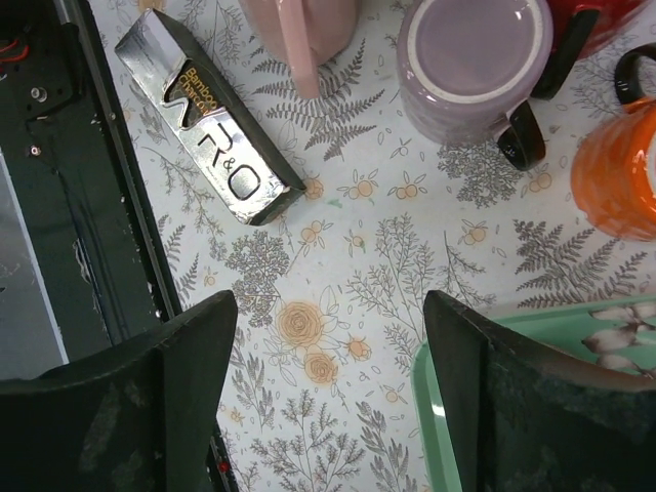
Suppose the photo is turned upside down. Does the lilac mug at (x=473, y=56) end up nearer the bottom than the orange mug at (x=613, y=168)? Yes.
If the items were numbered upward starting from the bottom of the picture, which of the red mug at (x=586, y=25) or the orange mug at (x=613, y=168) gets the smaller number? The orange mug.
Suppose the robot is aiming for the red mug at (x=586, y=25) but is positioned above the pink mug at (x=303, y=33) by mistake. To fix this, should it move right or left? Right.
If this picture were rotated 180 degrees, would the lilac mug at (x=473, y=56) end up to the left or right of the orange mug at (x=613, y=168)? Right.
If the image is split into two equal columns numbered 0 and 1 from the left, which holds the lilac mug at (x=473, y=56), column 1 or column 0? Column 1.
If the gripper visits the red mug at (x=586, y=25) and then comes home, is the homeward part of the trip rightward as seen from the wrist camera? No.
